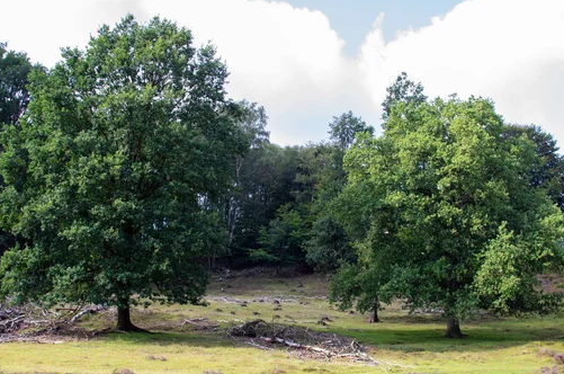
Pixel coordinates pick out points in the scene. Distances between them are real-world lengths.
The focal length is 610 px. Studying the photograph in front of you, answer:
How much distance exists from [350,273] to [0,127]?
36.6 metres

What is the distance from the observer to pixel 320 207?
67.4m

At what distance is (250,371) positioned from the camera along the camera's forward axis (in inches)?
920

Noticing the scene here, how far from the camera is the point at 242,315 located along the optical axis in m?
45.2

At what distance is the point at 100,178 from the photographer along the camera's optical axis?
31.5 m

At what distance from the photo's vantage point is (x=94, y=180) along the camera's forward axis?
104ft

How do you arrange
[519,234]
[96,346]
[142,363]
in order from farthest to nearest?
[519,234] → [96,346] → [142,363]

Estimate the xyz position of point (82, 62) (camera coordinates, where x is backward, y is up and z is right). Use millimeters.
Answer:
(-35502, 7150, -11459)

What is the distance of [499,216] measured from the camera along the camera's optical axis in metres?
36.6

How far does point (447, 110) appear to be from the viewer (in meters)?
38.0

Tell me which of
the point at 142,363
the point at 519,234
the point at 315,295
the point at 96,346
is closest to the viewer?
the point at 142,363

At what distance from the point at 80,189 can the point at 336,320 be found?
2364cm

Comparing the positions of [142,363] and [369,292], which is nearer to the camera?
[142,363]

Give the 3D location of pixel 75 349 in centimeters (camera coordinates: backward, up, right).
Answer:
(-2737, -729, -923)

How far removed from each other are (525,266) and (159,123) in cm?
2202

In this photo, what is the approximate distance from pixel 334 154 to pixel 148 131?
47.5m

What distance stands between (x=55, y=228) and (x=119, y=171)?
4.89 metres

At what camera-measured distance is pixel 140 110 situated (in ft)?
110

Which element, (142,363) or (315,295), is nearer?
(142,363)

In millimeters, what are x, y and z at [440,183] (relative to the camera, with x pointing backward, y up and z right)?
(-35315, 225, 9148)

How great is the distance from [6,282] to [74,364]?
37.8 ft

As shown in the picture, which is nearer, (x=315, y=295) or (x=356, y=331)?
(x=356, y=331)

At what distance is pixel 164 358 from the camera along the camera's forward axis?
25.2 metres
